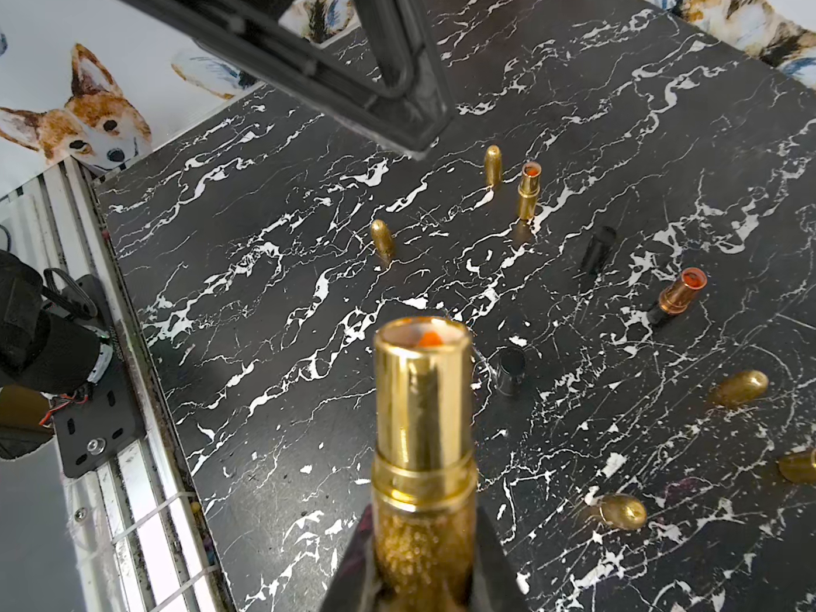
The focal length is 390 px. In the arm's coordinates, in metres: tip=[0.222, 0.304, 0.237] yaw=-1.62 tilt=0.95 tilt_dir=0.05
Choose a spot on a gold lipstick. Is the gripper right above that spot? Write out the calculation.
Gold lipstick: at (424, 469)
Spot straight below the gripper: (431, 523)
Error right in the image: about 0.004 m
Error up in the image: about 0.008 m
Image right, in the arm's axes = (cos(yaw), sin(yaw)) = (cos(-1.62), sin(-1.62)) = (-0.049, -0.999)
Image up, in the arm's axes = (-sin(yaw), cos(yaw)) = (0.999, -0.049)
Move = error right * image right + error up * image up = 0.004 * (-0.049, -0.999) + 0.008 * (0.999, -0.049) = (0.008, -0.004) m
Target = tip + move = (0.222, 0.304) + (0.008, -0.004) = (0.230, 0.300) m
Distance to move = sqrt(0.008^2 + (-0.004)^2) = 0.009 m
Lined up (within 0.02 m)? 0.009 < 0.02, so yes
